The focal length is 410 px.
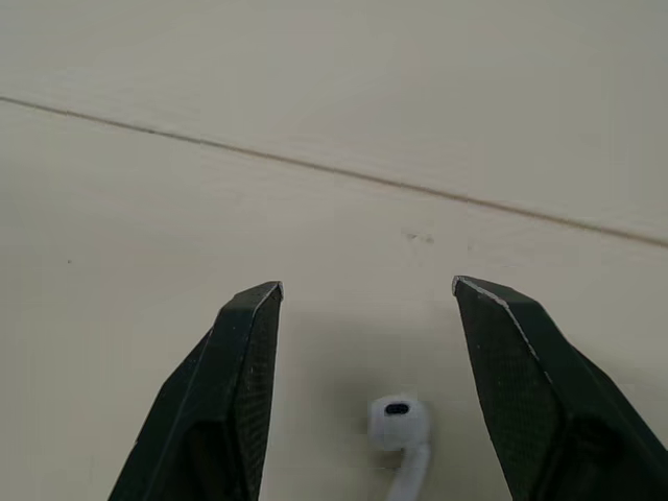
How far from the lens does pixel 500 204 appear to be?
0.521 feet

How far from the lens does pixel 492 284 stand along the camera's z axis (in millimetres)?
94

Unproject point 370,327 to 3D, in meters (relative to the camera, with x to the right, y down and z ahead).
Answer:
(0.011, 0.022, 0.120)

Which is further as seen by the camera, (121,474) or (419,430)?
(419,430)

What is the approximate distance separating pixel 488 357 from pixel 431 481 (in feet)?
0.144

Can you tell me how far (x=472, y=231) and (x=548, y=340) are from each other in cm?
9.0

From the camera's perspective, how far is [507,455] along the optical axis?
72 millimetres

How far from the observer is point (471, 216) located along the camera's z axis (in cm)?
15.6

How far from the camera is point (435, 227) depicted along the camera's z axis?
0.501ft

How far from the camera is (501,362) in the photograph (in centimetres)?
7.5

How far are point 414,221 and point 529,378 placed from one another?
3.74 inches

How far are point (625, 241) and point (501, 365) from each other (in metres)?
0.109

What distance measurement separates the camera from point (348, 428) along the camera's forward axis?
10.8cm

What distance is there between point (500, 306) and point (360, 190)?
97mm

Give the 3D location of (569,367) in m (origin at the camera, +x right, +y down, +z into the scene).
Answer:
(0.036, 0.018, 0.062)

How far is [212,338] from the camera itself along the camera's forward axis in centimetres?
6.9

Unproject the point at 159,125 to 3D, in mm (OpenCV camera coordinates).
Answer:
(-83, -61, 192)

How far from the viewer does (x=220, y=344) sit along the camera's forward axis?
68 mm

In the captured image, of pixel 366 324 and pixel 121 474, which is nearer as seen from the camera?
pixel 121 474

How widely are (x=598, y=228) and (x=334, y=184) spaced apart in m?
0.103

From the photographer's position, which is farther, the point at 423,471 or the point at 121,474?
the point at 423,471
